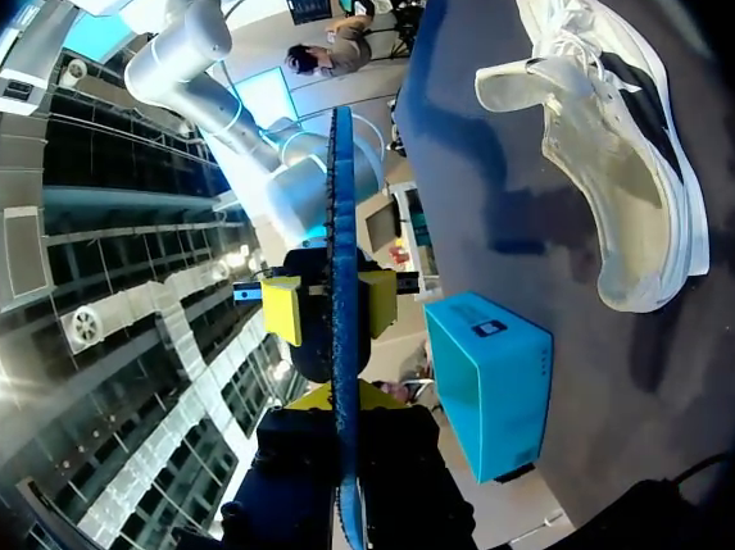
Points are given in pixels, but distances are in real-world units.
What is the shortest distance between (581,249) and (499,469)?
42.7 centimetres

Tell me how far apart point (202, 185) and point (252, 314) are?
12.073 feet

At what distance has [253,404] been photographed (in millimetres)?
5862

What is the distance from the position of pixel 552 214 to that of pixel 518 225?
0.095 meters

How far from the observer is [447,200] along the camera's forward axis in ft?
2.280

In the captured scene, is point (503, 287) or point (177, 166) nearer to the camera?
point (503, 287)

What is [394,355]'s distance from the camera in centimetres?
262.0

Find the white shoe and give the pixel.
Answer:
(622, 154)

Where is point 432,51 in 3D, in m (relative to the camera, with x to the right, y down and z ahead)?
(0.146, -0.464, 0.411)

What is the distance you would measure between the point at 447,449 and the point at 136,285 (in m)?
5.449

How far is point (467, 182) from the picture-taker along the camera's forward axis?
0.538 m

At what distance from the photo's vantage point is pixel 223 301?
5.935 meters

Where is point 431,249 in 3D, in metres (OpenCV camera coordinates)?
(0.452, -0.180, 1.869)

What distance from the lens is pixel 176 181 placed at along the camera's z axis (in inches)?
192.45

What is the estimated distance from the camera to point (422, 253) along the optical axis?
1841 millimetres

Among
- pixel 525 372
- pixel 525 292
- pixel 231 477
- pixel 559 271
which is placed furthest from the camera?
pixel 231 477

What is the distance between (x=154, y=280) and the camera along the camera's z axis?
415.0 cm

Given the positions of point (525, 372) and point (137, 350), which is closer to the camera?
point (525, 372)
